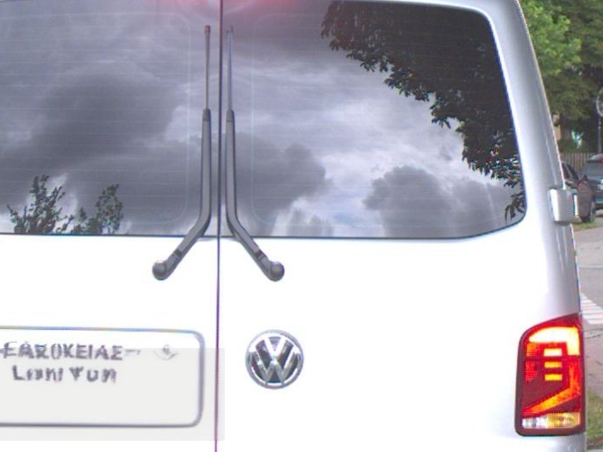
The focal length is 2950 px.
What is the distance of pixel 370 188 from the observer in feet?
22.5

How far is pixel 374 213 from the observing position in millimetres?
6791

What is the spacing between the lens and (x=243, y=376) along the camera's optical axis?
22.4ft

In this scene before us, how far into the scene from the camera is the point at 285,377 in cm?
682

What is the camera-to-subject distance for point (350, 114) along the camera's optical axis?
22.3ft

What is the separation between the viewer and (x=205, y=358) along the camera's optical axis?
22.5ft

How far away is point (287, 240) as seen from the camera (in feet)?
22.6

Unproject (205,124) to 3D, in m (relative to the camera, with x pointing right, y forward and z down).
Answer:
(-0.22, 6.89, -0.23)

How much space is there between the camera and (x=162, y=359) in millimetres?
6996

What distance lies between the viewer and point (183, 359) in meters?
6.98
